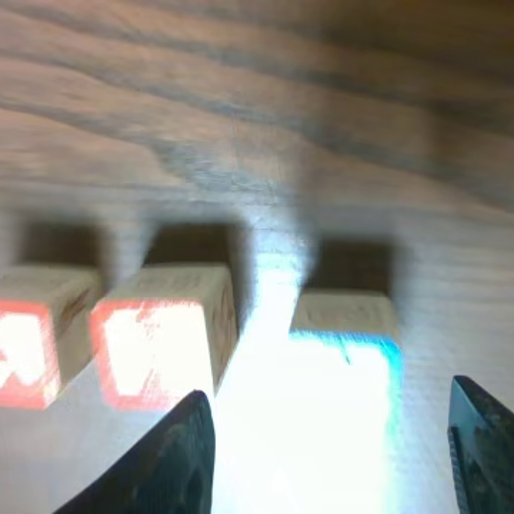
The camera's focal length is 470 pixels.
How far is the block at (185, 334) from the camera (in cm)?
13.0
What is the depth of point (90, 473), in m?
0.174
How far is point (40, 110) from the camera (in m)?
0.135
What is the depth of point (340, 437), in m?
0.163
